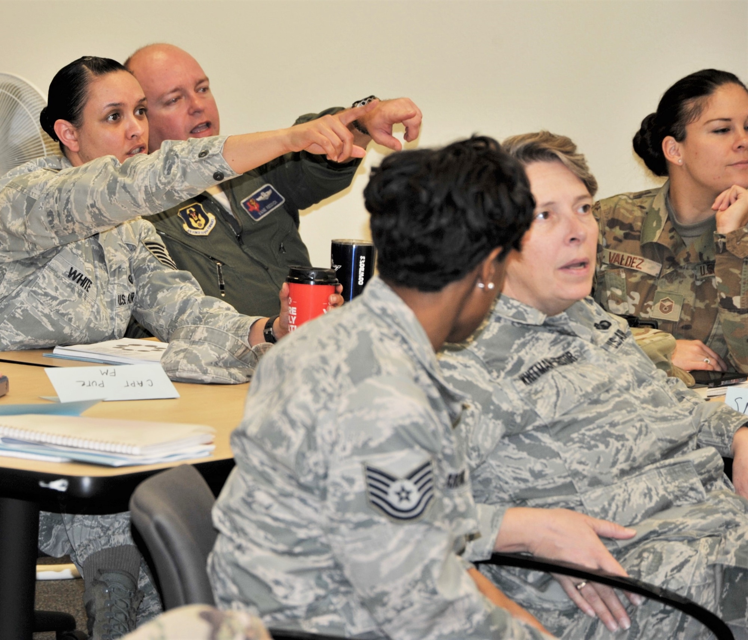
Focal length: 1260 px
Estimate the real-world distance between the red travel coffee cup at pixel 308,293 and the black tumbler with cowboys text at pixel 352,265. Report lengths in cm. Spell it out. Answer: Twenty-nine centimetres.
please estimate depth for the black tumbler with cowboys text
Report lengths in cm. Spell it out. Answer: Two hundred forty-six centimetres.
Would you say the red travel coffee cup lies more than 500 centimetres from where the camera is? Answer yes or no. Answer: No.
